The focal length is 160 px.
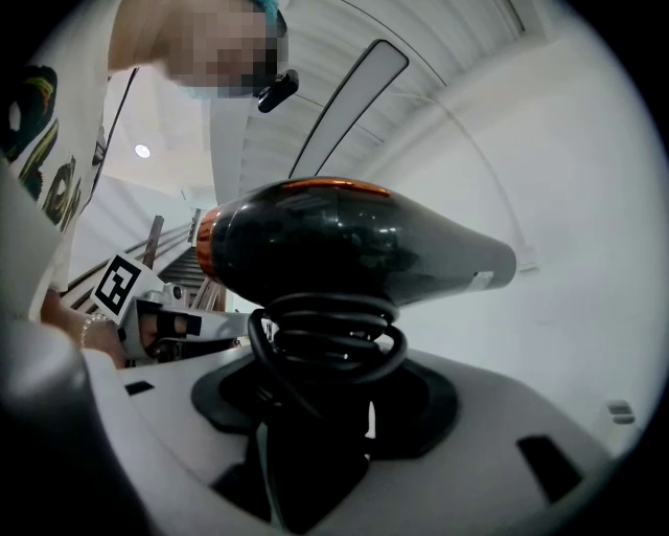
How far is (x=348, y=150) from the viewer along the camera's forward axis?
1.242 m

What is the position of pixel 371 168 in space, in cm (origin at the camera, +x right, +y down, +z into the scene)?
(33.9, -86.2, 124.8)

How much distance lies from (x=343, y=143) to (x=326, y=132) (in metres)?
0.505

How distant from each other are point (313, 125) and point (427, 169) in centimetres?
91.1

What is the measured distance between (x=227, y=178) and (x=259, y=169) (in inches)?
13.13

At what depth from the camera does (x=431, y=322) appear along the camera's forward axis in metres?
0.728

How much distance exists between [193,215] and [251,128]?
4.962 meters

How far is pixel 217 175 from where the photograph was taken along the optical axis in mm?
1153

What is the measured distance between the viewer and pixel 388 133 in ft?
3.442

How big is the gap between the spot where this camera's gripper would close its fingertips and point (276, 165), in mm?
1727

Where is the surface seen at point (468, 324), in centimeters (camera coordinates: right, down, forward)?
(61.1, 26.3, 56.1)

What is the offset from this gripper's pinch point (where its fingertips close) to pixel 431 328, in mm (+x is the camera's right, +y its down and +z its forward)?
(522, 275, 617)

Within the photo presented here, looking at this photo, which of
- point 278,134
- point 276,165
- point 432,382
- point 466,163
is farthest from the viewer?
point 276,165

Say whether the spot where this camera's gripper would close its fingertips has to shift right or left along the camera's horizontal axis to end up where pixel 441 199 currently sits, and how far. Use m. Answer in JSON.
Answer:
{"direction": "right", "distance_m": 0.593}

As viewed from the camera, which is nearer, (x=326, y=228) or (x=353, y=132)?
(x=326, y=228)

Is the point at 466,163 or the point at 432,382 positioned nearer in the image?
the point at 432,382

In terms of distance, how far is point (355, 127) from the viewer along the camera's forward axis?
1014 millimetres

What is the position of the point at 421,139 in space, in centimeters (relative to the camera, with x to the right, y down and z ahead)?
(58.6, -83.3, 80.2)

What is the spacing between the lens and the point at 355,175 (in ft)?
4.765

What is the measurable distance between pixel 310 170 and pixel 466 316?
1.321 meters

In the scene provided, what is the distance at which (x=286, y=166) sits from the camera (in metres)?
1.399

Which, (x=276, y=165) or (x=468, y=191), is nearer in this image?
(x=468, y=191)

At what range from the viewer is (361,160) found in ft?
4.479

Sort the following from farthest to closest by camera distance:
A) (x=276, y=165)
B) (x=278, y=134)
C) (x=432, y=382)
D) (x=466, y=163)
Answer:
(x=276, y=165) → (x=278, y=134) → (x=466, y=163) → (x=432, y=382)

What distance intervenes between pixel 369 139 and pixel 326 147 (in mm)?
532

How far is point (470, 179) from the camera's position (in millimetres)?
573

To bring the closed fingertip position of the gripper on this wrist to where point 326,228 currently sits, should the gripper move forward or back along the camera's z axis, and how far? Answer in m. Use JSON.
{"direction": "back", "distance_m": 0.034}
